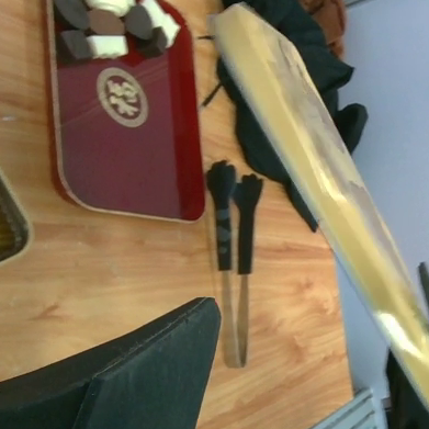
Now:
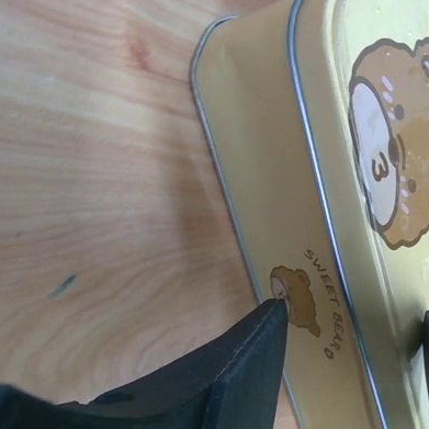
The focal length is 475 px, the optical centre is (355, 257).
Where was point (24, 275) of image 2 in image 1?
out of view
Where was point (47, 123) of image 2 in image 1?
out of view
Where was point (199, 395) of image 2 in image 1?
on the gripper
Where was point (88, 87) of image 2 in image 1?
out of view
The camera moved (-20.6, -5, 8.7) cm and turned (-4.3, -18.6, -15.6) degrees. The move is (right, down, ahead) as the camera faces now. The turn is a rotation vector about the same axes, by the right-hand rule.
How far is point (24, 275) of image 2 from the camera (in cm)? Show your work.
In image 1: out of view, so can't triangulate
Depth ≈ 12.3 cm
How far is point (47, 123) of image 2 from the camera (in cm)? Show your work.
In image 1: out of view, so can't triangulate
Depth ≈ 12.2 cm
